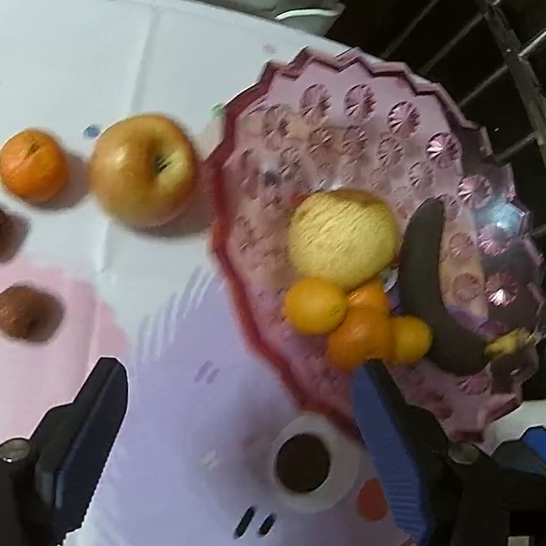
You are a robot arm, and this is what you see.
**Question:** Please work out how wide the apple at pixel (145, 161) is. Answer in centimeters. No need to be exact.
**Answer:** 6 cm

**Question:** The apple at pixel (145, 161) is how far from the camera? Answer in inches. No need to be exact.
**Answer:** 9 in

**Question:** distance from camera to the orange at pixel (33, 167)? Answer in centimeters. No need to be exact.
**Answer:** 22 cm

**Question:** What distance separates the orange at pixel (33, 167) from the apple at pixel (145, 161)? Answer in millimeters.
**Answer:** 67 mm

